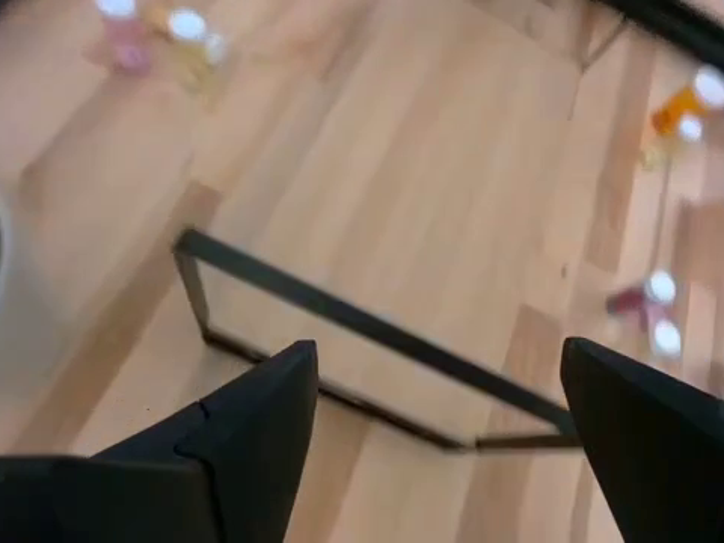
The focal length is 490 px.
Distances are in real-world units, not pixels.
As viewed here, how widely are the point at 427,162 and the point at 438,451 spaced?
0.754 feet

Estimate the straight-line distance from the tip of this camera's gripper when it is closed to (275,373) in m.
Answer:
0.039

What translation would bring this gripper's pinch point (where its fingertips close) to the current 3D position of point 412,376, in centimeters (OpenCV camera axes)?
(1.8, 5.2, 22.7)

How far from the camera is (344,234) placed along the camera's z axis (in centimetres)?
36.1

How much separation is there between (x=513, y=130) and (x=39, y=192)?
38.3 cm

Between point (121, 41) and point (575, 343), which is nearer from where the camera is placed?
point (575, 343)

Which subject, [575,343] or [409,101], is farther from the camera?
[409,101]

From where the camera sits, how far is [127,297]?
0.356 meters

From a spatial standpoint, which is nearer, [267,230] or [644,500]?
[644,500]

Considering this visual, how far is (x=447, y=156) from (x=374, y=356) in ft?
0.600

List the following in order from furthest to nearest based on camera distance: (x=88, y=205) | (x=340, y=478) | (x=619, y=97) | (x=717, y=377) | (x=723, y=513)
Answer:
(x=619, y=97), (x=717, y=377), (x=88, y=205), (x=340, y=478), (x=723, y=513)

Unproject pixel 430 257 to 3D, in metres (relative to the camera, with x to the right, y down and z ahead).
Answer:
(0.053, -0.011, 0.371)

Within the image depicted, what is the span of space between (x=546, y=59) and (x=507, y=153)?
133 millimetres

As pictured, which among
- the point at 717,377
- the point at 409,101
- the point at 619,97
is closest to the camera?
the point at 409,101

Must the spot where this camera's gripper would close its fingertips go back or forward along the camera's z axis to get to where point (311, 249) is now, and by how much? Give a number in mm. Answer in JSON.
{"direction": "forward", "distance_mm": 243}

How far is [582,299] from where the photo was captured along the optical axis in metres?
0.445

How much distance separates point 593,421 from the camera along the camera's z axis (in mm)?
89

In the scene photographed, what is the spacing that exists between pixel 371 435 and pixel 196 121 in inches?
11.42

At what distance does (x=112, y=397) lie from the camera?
13.08 inches

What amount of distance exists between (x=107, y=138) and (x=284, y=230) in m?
0.166

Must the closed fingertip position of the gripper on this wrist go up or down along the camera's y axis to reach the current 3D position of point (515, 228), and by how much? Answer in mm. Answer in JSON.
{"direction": "up", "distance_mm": 56}

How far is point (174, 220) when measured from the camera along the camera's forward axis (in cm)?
38.2

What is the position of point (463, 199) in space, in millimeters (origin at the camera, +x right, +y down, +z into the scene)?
(84, -59, 397)

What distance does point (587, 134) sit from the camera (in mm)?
519

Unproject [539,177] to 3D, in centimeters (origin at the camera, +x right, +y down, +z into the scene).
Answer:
(15.8, -8.4, 42.5)

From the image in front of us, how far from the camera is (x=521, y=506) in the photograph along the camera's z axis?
14.45 inches

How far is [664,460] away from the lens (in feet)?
0.227
